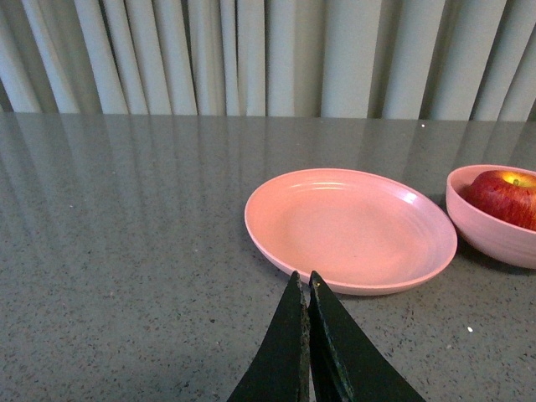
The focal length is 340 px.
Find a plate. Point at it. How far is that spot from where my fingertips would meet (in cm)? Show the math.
Where the fingertips would meet: at (297, 276), depth ≈ 10.2 cm
Plate: at (351, 230), depth ≈ 33.1 cm
Ahead = object depth - fingertip depth = 33.1 - 10.2 = 22.9 cm
Right of the fingertips ≈ 7.4 cm
Down from the fingertips ≈ 0.3 cm
Straight-line distance = √(ahead² + right² + down²) = √(22.9² + 7.4² + 0.3²) = 24.1 cm
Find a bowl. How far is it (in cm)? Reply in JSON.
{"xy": [495, 234], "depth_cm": 26.5}
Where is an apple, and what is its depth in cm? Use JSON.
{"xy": [507, 194], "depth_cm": 28.8}
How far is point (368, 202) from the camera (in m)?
0.375
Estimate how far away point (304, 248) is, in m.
0.306
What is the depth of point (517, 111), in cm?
68.2
